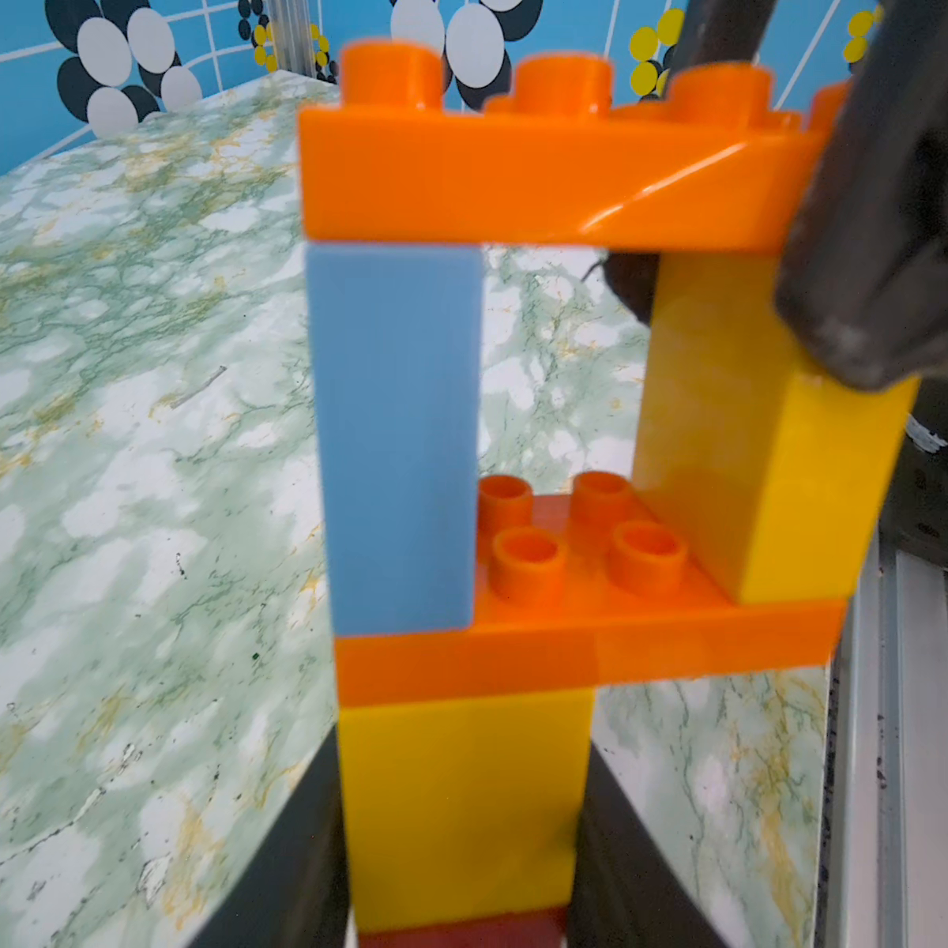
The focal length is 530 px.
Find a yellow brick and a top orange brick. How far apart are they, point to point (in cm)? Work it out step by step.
Yellow brick: pixel (460, 775), depth ≈ 6.7 cm
Top orange brick: pixel (686, 172), depth ≈ 4.8 cm
Difference in the image plane ≈ 6.5 cm
Depth difference = 6.7 - 4.8 = 1.9 cm
Total distance = √(difference in the image plane² + depth difference²) = √(6.5² + 1.9²) = 6.8 cm
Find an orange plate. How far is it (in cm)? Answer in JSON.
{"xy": [607, 637], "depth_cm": 6.2}
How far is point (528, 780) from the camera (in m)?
0.07
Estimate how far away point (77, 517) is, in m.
0.26
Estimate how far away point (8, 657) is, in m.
0.22
